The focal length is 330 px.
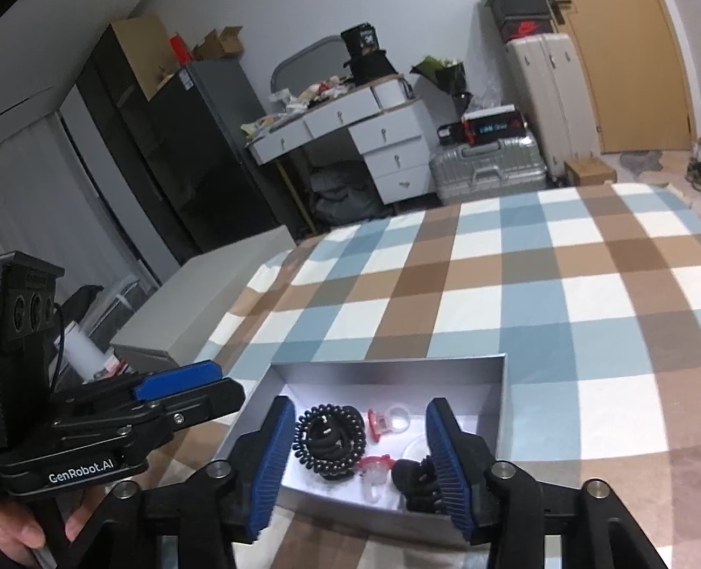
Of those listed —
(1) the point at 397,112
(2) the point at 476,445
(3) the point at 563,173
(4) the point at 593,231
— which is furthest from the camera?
(1) the point at 397,112

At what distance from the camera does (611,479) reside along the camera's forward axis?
0.124 metres

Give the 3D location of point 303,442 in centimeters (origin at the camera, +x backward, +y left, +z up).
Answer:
(-20.5, 3.3, -10.5)

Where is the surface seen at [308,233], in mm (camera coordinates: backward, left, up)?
(-2185, 277, 340)

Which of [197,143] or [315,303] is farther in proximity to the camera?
[197,143]

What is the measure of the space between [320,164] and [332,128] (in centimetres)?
63.2

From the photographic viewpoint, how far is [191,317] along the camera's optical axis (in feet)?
1.644

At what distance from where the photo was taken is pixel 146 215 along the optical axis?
2512mm

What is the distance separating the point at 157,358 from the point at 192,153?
1.892m

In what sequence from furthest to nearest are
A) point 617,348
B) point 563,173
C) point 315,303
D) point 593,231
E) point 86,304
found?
point 86,304
point 563,173
point 315,303
point 593,231
point 617,348

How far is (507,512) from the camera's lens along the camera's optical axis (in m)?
0.054

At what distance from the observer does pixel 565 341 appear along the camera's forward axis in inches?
8.81

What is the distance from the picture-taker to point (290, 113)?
1.622m

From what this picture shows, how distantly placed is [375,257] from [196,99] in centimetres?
186.3

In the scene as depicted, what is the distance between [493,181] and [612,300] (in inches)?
44.60

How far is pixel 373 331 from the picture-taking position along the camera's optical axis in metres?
0.346

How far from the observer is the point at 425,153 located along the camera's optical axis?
4.969ft

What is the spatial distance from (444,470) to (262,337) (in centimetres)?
38.1

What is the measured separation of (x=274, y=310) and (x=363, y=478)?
321 mm

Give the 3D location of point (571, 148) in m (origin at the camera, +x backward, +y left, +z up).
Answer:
(-1.159, -0.972, 0.638)

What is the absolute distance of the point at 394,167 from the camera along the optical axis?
161.6cm

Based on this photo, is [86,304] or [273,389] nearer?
[273,389]

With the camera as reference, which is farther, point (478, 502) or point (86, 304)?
point (86, 304)
